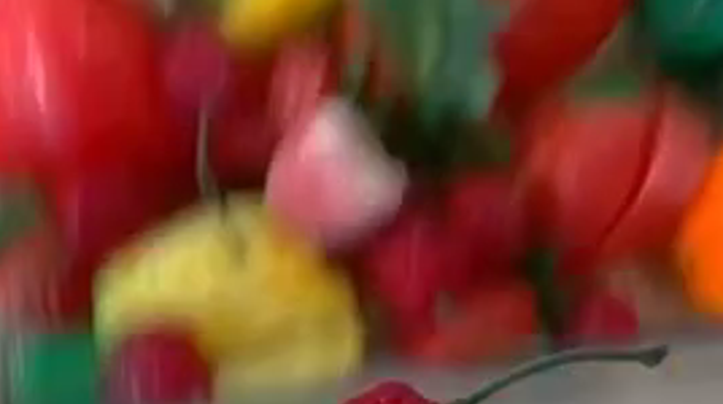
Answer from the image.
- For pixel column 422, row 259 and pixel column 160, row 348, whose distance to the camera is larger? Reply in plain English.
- Between pixel column 160, row 348 and pixel column 422, row 259, the one that lies farther from the camera is pixel column 422, row 259.
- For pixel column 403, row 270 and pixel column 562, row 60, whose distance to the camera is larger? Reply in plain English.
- Between pixel column 562, row 60 and pixel column 403, row 270, the one that lies farther from the camera is pixel column 562, row 60.
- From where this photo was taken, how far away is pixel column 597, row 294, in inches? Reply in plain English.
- Pixel column 597, row 294 lies at roughly 8.0 inches from the camera.
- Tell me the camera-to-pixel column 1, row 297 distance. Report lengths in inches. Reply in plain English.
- From the viewpoint of this photo, pixel column 1, row 297 is 7.6 inches away.
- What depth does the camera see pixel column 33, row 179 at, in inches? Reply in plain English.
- The distance between the lens and pixel column 33, row 179 is 7.7 inches.
